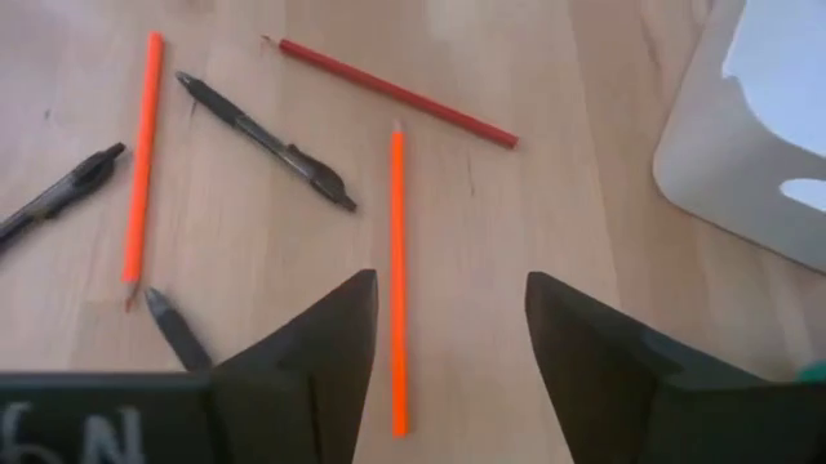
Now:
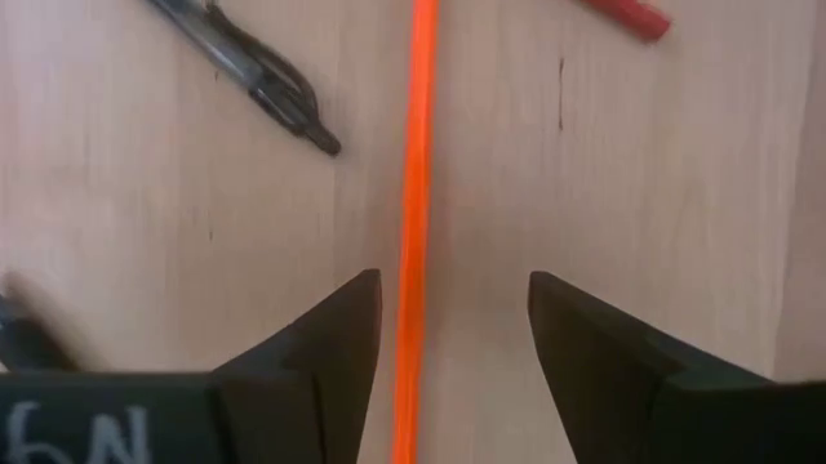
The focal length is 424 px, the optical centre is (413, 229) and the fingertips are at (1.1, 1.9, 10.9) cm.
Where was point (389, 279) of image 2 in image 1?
[383, 286]
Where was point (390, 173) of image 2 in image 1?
[383, 221]
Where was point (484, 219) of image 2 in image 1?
[438, 246]
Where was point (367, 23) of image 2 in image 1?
[368, 148]
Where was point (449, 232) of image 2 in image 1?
[420, 256]
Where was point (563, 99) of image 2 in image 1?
[473, 180]
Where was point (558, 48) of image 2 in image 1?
[466, 154]
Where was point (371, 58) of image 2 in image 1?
[371, 164]
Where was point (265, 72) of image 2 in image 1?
[318, 172]
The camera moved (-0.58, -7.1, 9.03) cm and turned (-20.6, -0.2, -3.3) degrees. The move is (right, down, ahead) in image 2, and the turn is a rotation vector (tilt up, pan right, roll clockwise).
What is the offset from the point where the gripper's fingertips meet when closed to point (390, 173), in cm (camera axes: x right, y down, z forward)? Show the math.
Match in image 1: (383, 221)
Lens distortion: small
Corrected for the turn = (383, 221) rotated by (20.6, 0.2, 3.3) degrees = (387, 59)
Parallax in y = 59 - 173 = -114 px
Pixels from centre = 59 - 229 = -170 px
Depth = (focal length * move down - pixels from centre * move ahead) / parallax = (424 * (-7.1) - (-170) * 9.03) / (-114) = (-3010.4 - (-1535.1)) / (-114) = -1475.3 / (-114) = 12.9 cm
Right of the camera = (x - centre x) * depth / focal length = (390 - 413) * 12.9 / 424 = -0.7 cm
Down from the camera = (y - centre y) * depth / focal length = (173 - 229) * 12.9 / 424 = -1.7 cm
Offset = (right, down, depth) - fingertips = (-0.7, -1.7, 12.9) - (1.1, 1.9, 10.9) = (-1.8, -3.6, 2.0) cm
Between the fingers? no
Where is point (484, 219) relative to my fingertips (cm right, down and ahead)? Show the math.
Match in image 1: (438, 246)
Lens distortion: small
Corrected for the turn = (438, 246) rotated by (20.6, 0.2, 3.3) degrees = (444, 90)
Parallax in y = 90 - 219 = -129 px
Pixels from centre = 90 - 229 = -139 px
Depth = (focal length * move down - pixels from centre * move ahead) / parallax = (424 * (-7.1) - (-139) * 9.03) / (-129) = (-3010.4 - (-1255.17)) / (-129) = -1755.23 / (-129) = 13.6 cm
Right of the camera = (x - centre x) * depth / focal length = (484 - 413) * 13.6 / 424 = 2.3 cm
Down from the camera = (y - centre y) * depth / focal length = (219 - 229) * 13.6 / 424 = -0.3 cm
Offset = (right, down, depth) - fingertips = (2.3, -0.3, 13.6) - (1.1, 1.9, 10.9) = (1.2, -2.2, 2.7) cm
Between the fingers? no
